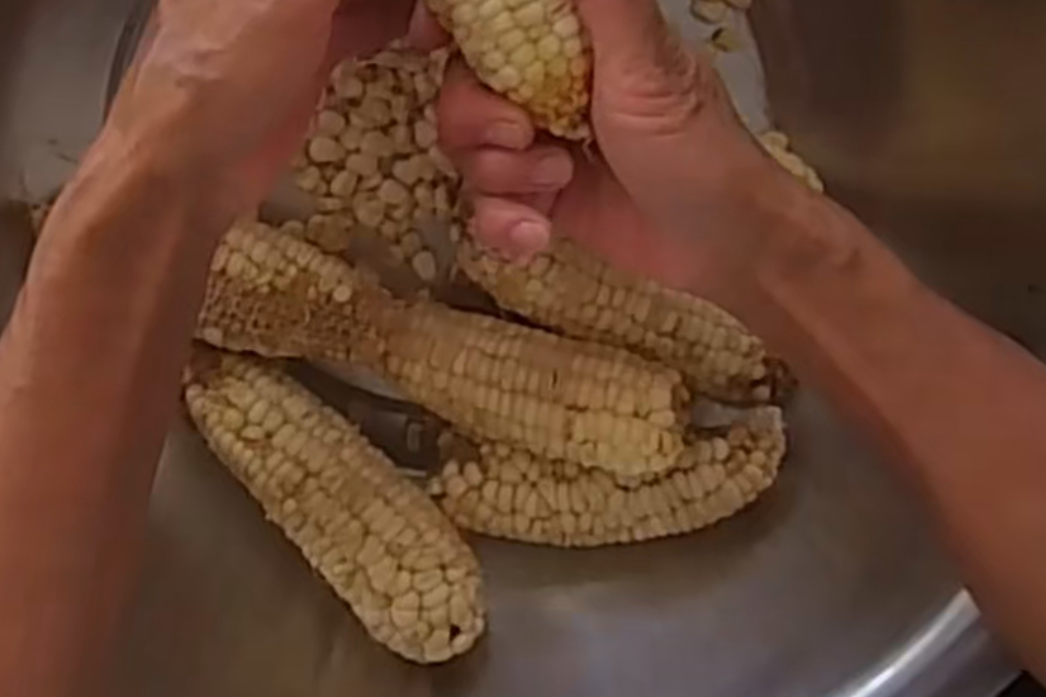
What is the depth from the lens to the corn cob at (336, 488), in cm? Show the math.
Edge pixels: (198, 348), (468, 653)
Actual span across the view: about 14.4 cm
Apparent span = sqrt((468 - 198)^2 + (653 - 348)^2) = 407 px
Focal length: about 1120 px
Depth = focal length * actual span / apparent span = 1120 * 14.4 / 407 = 39.6 cm
